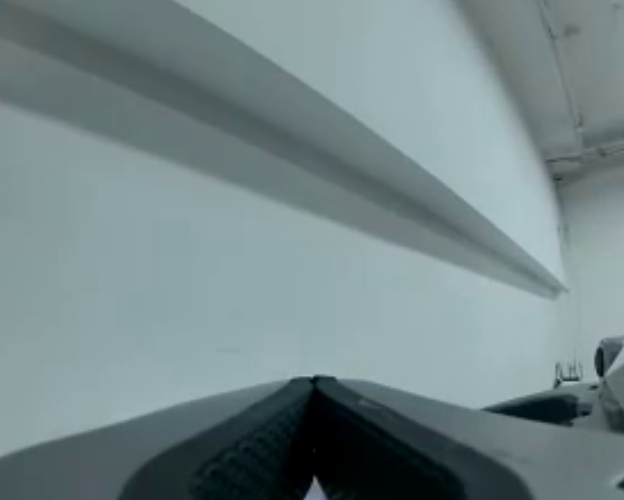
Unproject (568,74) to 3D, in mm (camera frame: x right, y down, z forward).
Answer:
(2154, -1418, 2279)

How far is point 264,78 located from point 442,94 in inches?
29.81

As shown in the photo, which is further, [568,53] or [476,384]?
[568,53]

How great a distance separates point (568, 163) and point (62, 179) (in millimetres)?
4786

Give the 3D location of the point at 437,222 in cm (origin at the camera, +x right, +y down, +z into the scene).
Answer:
(45.8, -9.5, 121.4)

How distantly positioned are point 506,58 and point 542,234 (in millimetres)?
1377

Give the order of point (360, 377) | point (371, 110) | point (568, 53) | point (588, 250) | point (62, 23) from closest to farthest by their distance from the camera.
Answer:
point (62, 23) → point (371, 110) → point (360, 377) → point (568, 53) → point (588, 250)

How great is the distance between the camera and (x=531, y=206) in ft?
6.858

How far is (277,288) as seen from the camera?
64.0 cm

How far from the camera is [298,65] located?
0.511m

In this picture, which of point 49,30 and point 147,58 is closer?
point 49,30

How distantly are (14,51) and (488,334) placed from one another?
1849mm

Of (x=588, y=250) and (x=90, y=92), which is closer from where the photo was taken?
(x=90, y=92)

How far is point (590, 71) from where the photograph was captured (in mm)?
2329

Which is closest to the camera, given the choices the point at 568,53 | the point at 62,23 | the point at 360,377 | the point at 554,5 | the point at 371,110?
the point at 62,23

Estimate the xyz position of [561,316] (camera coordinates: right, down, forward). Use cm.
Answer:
(298.7, 84.9, 365.8)

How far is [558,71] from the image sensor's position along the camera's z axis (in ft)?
7.306

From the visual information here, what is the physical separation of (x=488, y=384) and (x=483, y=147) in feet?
3.552

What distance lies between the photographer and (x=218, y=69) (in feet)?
1.607

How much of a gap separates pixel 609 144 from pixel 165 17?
4.597m

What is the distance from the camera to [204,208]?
54.2cm

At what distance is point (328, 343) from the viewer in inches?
28.53

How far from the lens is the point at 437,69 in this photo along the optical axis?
40.80 inches
